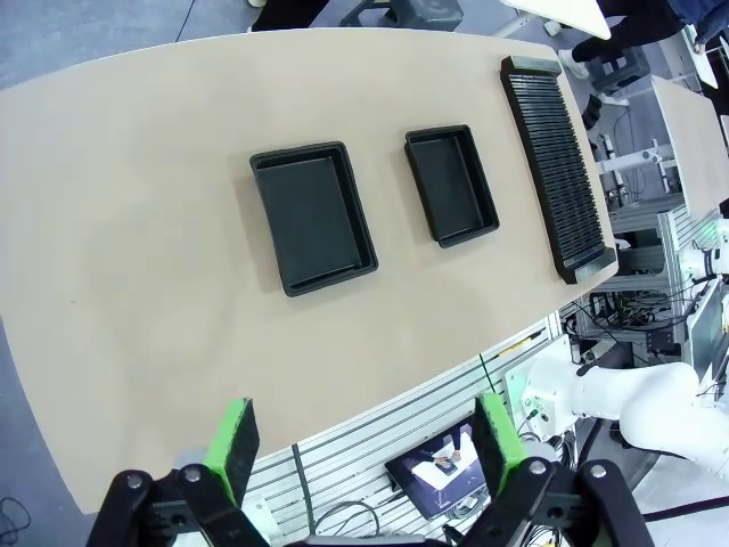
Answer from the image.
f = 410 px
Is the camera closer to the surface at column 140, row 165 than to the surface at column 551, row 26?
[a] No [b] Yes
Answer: [b] Yes
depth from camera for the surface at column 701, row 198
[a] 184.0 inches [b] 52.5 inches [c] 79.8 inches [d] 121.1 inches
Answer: [b] 52.5 inches
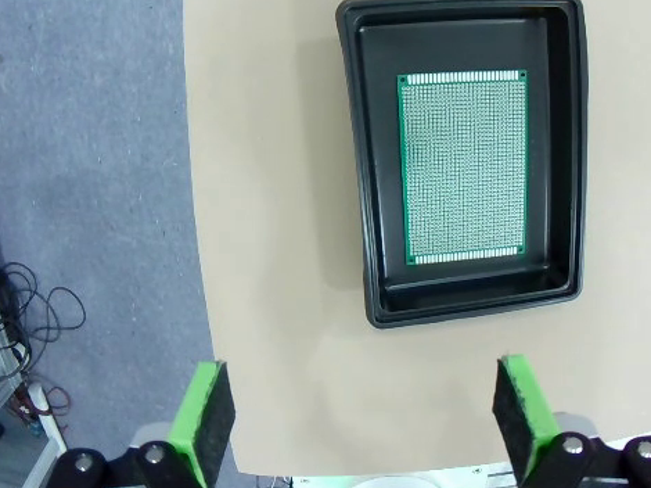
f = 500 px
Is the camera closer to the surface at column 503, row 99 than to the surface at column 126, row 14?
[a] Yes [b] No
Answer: [a] Yes
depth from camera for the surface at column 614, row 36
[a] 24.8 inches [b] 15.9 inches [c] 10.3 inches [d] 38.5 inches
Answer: [c] 10.3 inches
